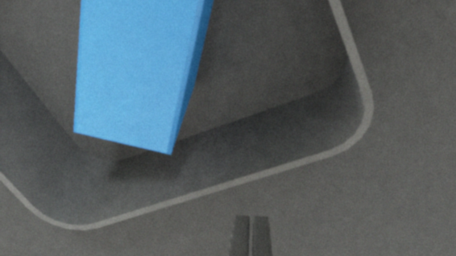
Question: Is the robot's tool lined up with the tray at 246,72, allowing 50 mm of error? Return a boolean.
Answer: True

Question: What's the approach-axis offset to the tray from the fingertips (mm)?
Answer: 54 mm.

Question: Relative to the gripper's current aim, how far over and up or down is the block (mm)?
Answer: Left 26 mm, then up 59 mm.

Question: The point at 360,33 is the target. How far do I shift sideways and vertically to align (mm)?
Answer: Right 38 mm, then up 40 mm.

